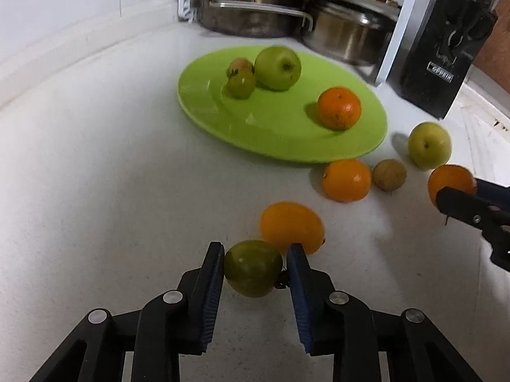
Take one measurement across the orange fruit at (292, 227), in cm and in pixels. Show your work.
Real span ≈ 3.7 cm
Endpoints: (260, 226), (324, 229)
Span in pixels = √((324 - 260)² + (229 - 226)²) = 64 px
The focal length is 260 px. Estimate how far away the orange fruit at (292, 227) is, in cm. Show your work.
Distance = focal length × real span / span in pixels = 260 × 3.7 / 64 = 15.0 cm
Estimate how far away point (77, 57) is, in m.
0.296
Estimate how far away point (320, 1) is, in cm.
32.8
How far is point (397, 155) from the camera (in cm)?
23.6
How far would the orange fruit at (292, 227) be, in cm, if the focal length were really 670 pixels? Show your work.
Distance = focal length × real span / span in pixels = 670 × 3.7 / 64 = 38.7 cm
